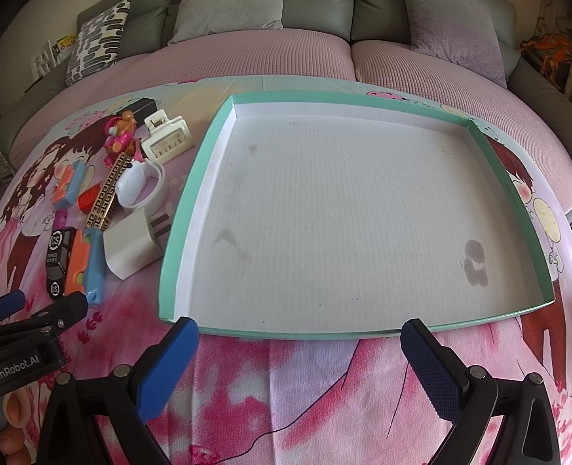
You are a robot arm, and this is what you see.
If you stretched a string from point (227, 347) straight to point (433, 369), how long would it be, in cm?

11.2 cm.

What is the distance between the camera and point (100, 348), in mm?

125 mm.

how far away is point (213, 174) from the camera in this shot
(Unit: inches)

8.0 in.

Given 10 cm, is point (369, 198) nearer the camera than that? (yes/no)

No.

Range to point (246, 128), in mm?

240 mm.

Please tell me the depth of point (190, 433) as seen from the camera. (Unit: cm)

9.9 cm.

